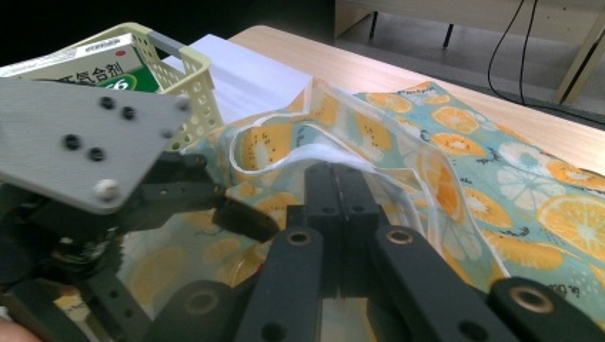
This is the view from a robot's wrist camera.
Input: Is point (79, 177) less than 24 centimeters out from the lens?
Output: yes
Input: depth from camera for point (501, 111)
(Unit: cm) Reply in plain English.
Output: Relative to the camera, point (501, 111) sits at a depth of 33 centimeters.
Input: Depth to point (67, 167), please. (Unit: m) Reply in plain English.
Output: Relative to the camera, point (67, 167) sits at a depth of 0.10 meters.
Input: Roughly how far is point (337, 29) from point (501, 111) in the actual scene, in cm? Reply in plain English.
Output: A straight line from point (337, 29) to point (501, 111) would be 164 centimeters long.
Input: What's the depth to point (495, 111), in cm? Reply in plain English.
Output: From where the picture was taken, point (495, 111) is about 34 centimeters away.
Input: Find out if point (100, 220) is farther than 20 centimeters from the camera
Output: no
